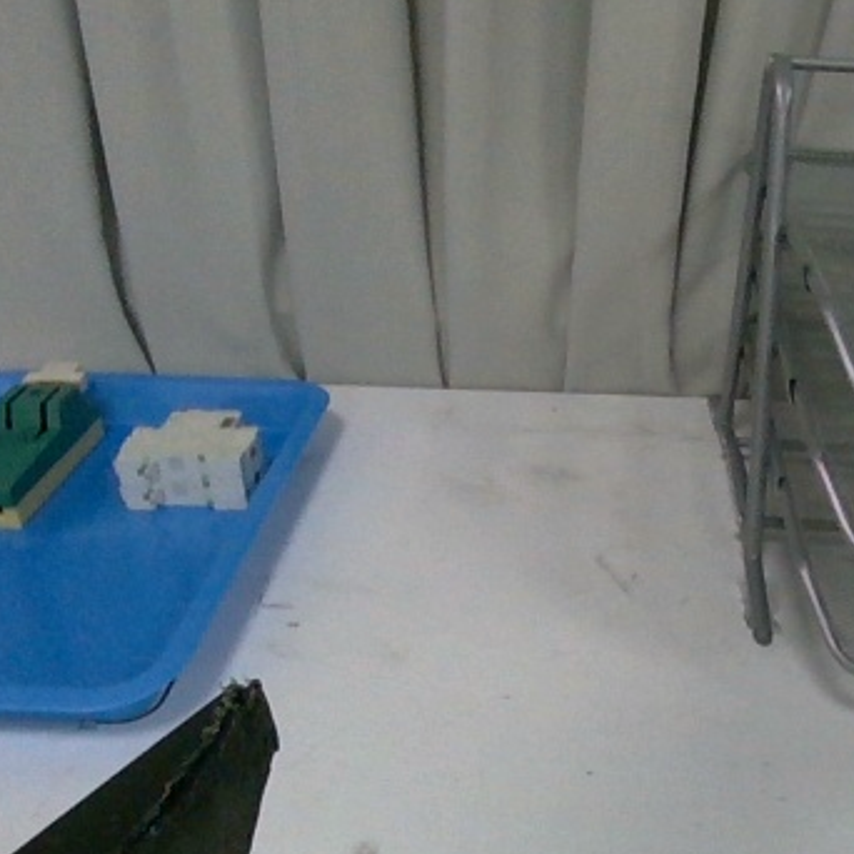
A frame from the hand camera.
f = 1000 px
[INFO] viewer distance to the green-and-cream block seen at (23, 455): 0.612 m.
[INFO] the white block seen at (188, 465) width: 0.087 m.
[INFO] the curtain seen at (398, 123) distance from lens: 0.629 m.
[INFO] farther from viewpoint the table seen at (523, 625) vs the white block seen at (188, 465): The white block.
